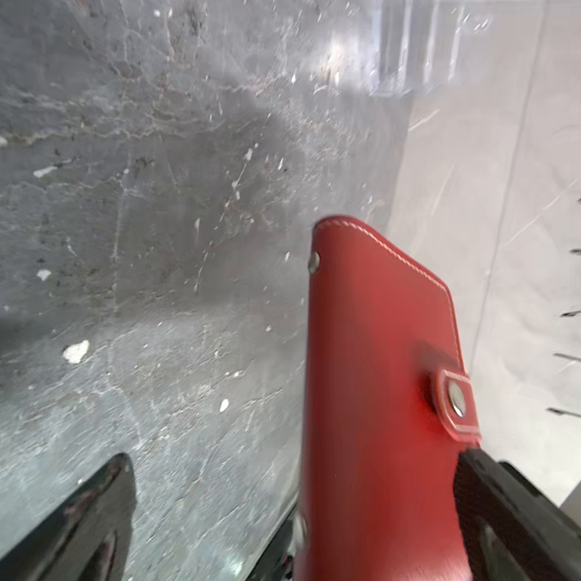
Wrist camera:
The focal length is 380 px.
Lining up with the red card holder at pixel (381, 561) — what's the left/right and up/down move for the gripper?
Answer:
right 2.1 centimeters / down 1.6 centimeters
